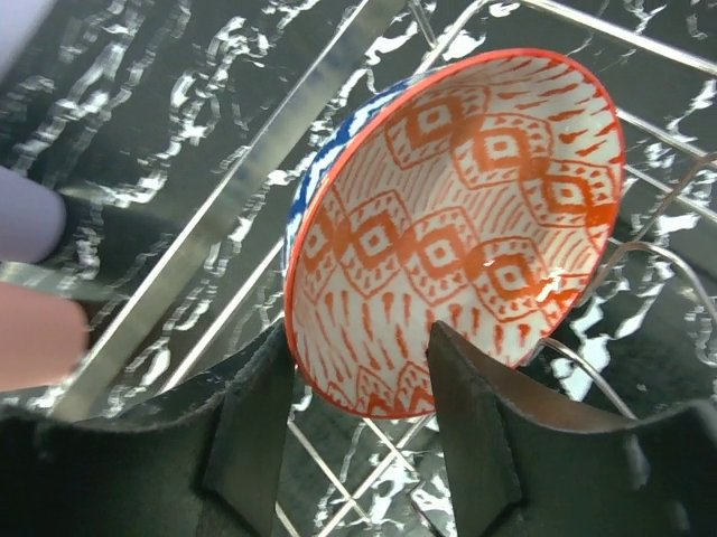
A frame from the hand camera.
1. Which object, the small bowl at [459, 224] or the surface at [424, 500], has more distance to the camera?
surface at [424, 500]
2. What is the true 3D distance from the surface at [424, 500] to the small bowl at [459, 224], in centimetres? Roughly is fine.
13
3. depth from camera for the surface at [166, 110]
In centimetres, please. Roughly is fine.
32
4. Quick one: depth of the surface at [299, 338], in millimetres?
125
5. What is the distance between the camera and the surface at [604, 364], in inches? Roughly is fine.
7
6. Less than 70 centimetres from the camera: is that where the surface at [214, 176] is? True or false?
true
